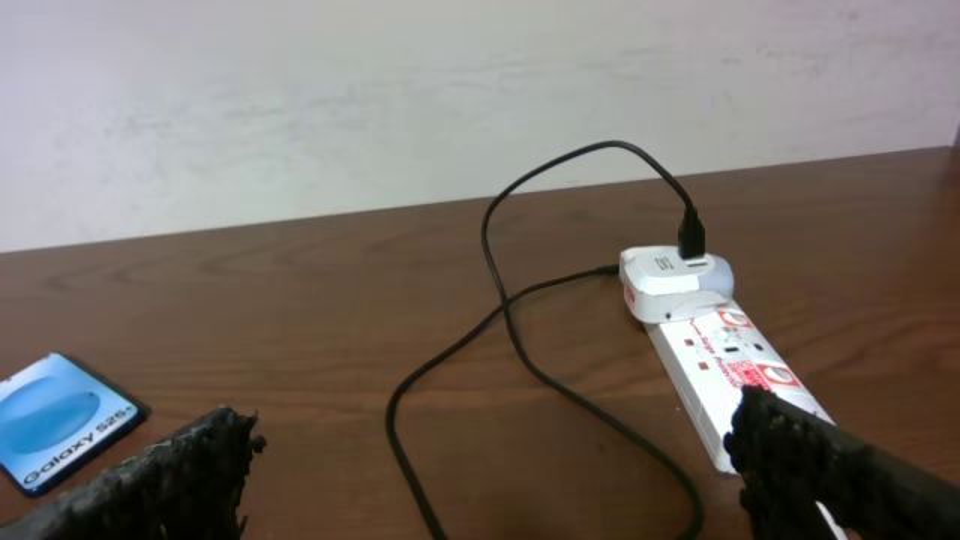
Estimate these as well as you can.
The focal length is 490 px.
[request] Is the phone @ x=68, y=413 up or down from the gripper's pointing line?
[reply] down
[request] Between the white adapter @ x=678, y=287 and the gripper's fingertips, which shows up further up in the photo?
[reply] the white adapter @ x=678, y=287
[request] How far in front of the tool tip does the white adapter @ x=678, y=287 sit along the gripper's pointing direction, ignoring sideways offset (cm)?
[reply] 21.4cm
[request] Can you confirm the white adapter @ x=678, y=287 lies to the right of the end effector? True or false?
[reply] true
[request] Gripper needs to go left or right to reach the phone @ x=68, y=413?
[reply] left
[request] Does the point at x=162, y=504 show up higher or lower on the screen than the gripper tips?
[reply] lower
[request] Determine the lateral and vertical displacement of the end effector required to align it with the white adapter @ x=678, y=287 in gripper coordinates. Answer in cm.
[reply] right by 13.2cm / down by 7.3cm
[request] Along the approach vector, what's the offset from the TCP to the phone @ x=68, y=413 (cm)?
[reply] 20.0cm
